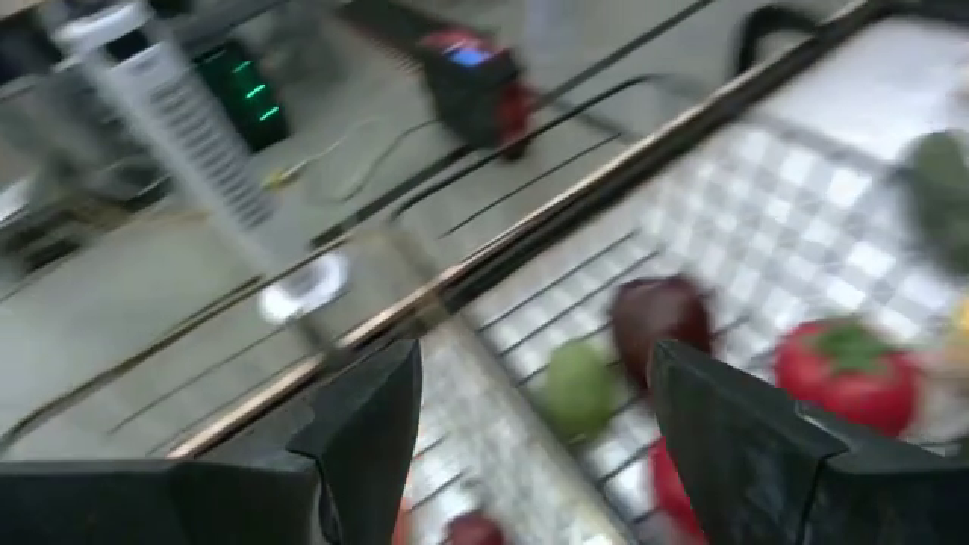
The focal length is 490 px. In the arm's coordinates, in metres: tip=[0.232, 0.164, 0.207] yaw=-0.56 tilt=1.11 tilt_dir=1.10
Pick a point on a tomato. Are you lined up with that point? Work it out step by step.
Tomato: pixel (847, 376)
Going straight down, the gripper lands: below the image
Error right in the image ≈ 0.146 m
Error up in the image ≈ 0.072 m
Image right, in the arm's axes = (cos(yaw), sin(yaw)) = (cos(-0.56), sin(-0.56)) = (0.847, -0.531)
Image up, in the arm's axes = (-sin(yaw), cos(yaw)) = (0.531, 0.847)
Move = error right × image right + error up × image up = 0.146 × (0.847, -0.531) + 0.072 × (0.531, 0.847) = (0.162, -0.017) m
New position = tip + move = (0.232, 0.164) + (0.162, -0.017) = (0.394, 0.147) m
Length of the move = √(0.162² + (-0.017)²) = 0.163 m
Lined up (within 0.02 m)? 0.163 ≥ 0.02, so no
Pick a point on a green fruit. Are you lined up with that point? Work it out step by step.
Green fruit: pixel (576, 385)
Going straight down, the gripper lands: below the image
Error right in the image ≈ 0.012 m
Error up in the image ≈ 0.091 m
Image right, in the arm's axes = (cos(yaw), sin(yaw)) = (cos(-0.56), sin(-0.56)) = (0.847, -0.531)
Image up, in the arm's axes = (-sin(yaw), cos(yaw)) = (0.531, 0.847)
Move = error right × image right + error up × image up = 0.012 × (0.847, -0.531) + 0.091 × (0.531, 0.847) = (0.058, 0.071) m
New position = tip + move = (0.232, 0.164) + (0.058, 0.071) = (0.290, 0.235) m
Length of the move = √(0.058² + 0.071²) = 0.092 m
Lined up (within 0.02 m)? 0.092 ≥ 0.02, so no
